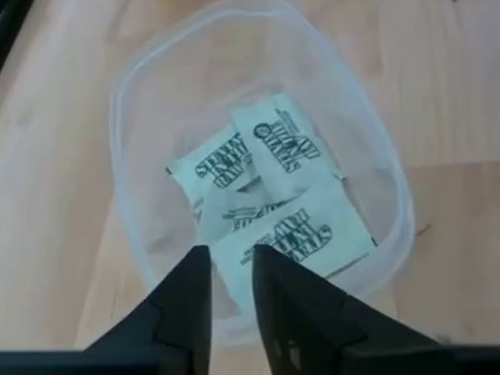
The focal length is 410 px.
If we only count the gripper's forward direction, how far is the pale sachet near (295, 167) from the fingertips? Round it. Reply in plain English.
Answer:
The pale sachet near (295, 167) lies ahead of the gripper tips, along the gripper axis, by 7 centimetres.
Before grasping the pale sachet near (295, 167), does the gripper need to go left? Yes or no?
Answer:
no
